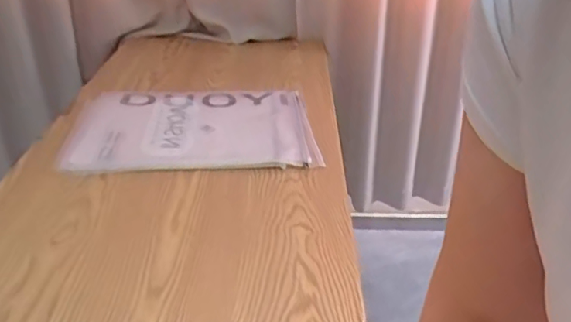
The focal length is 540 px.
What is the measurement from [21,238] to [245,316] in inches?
13.72

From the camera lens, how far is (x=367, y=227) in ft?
6.648

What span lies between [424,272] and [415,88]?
2.130 feet

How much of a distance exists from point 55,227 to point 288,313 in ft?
1.235

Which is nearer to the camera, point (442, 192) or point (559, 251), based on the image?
point (559, 251)

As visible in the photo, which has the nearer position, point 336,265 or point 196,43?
point 336,265

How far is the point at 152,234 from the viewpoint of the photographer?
81.2 cm

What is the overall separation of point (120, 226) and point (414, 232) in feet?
4.774

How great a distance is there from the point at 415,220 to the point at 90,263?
154.1 cm

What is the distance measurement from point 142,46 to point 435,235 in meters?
1.295

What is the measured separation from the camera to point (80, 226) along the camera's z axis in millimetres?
808

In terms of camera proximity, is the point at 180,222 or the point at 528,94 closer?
the point at 528,94

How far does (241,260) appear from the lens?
0.770 meters

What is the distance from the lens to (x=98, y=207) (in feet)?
2.825

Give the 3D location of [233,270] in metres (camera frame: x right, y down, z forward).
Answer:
(-0.073, 0.153, 0.750)

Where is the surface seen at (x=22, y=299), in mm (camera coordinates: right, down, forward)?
(-338, 178, 690)

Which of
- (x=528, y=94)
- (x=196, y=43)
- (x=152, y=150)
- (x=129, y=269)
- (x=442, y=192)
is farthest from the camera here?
(x=442, y=192)

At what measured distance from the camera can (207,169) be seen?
3.239 ft

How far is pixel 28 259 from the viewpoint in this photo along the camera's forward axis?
2.468 ft

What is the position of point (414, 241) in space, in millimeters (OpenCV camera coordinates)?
(485, 304, 2018)

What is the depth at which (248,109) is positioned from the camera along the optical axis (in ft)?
3.904

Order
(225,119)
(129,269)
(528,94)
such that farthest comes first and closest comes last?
(225,119)
(129,269)
(528,94)

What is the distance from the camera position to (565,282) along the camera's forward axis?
0.242 m
